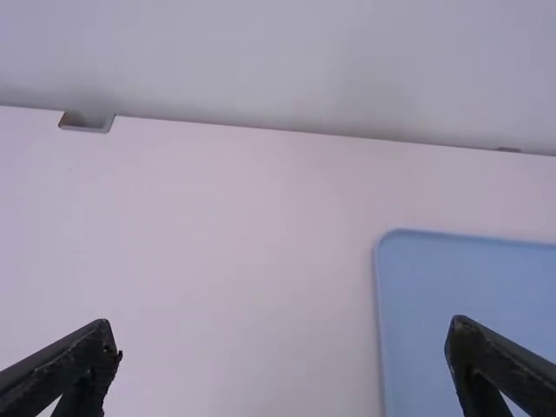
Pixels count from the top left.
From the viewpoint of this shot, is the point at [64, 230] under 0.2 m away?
no
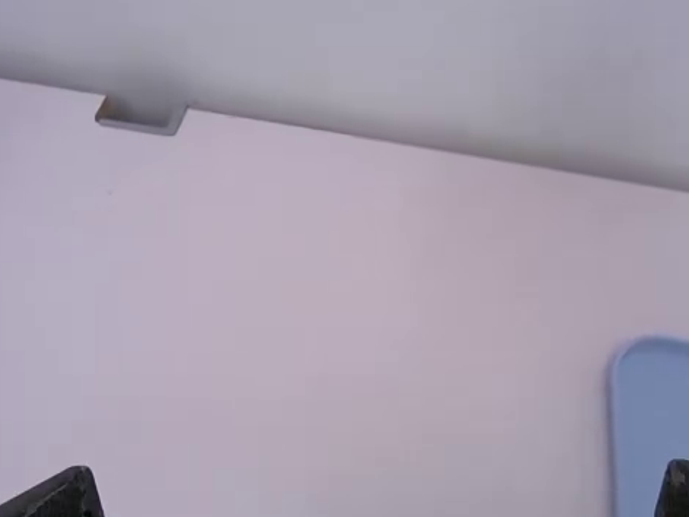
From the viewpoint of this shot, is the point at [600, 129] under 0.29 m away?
no
